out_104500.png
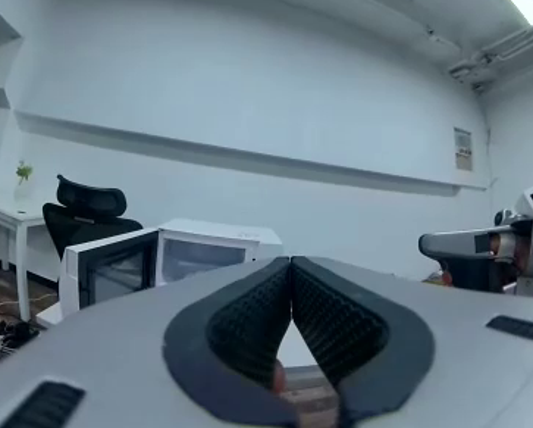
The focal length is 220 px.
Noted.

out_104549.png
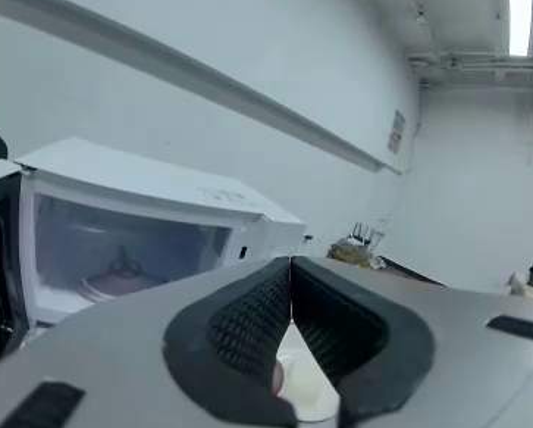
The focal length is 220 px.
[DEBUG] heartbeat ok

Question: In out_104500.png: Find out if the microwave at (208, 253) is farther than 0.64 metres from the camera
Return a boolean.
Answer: True

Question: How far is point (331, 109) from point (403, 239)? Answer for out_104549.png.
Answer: ~2.46 metres

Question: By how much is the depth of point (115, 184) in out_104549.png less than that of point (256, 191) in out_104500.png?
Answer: 1.60 metres

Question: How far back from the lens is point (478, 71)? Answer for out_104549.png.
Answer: ~1.72 metres

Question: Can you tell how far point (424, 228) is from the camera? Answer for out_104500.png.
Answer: ~2.21 metres

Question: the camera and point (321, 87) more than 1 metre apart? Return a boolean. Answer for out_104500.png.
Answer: True

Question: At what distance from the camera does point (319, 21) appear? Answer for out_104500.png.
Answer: ~1.63 metres

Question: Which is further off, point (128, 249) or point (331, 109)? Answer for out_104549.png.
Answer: Point (331, 109)

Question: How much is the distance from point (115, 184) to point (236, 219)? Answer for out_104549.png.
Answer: ~0.18 metres

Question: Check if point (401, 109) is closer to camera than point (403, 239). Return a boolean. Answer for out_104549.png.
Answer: True

